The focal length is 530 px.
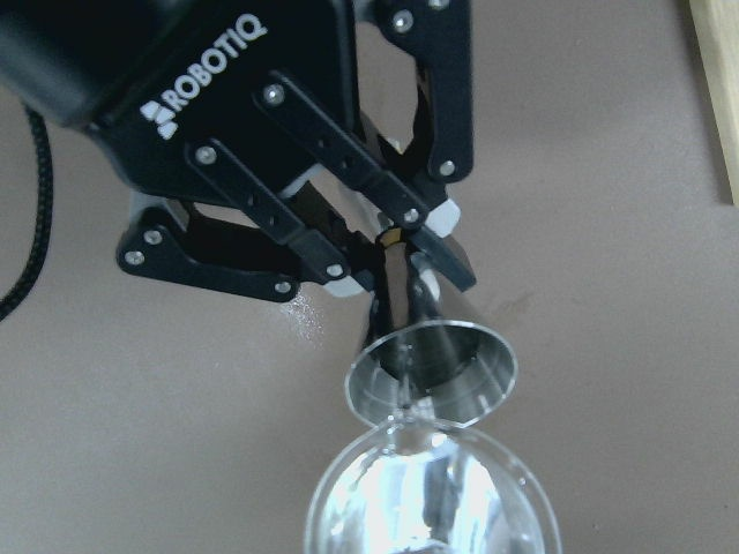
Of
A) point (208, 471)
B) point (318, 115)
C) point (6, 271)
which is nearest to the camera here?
point (318, 115)

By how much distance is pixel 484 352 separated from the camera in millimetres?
159

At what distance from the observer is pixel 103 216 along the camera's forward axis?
36.0 cm

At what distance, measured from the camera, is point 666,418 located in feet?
1.228

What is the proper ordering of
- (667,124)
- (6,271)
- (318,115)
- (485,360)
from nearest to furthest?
1. (318,115)
2. (485,360)
3. (667,124)
4. (6,271)

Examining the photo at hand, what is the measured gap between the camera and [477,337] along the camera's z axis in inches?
6.13

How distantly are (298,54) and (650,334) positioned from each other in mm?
319

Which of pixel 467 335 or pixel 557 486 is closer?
pixel 467 335

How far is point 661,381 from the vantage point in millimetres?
366

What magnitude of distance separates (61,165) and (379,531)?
0.329 metres

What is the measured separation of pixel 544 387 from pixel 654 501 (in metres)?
0.129

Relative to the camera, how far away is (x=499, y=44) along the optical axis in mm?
309

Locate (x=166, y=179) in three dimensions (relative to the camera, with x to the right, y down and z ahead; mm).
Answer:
(-56, -26, 147)

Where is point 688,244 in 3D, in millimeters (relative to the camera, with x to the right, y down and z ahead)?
(200, -20, 336)

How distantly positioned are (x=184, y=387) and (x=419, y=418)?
293mm

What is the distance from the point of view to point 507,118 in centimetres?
32.1

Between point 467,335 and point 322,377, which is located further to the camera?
point 322,377

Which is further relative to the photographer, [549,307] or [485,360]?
[549,307]

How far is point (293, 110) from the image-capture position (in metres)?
0.136

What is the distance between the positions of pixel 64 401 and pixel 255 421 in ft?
0.490

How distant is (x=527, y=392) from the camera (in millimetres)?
376

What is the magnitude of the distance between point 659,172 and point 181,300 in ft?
1.058

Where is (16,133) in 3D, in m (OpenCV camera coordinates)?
(-0.231, -0.093, 0.346)
